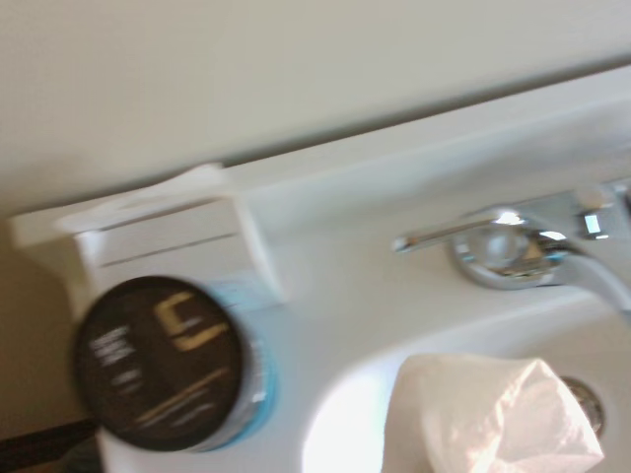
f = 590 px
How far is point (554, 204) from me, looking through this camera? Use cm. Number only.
46.7
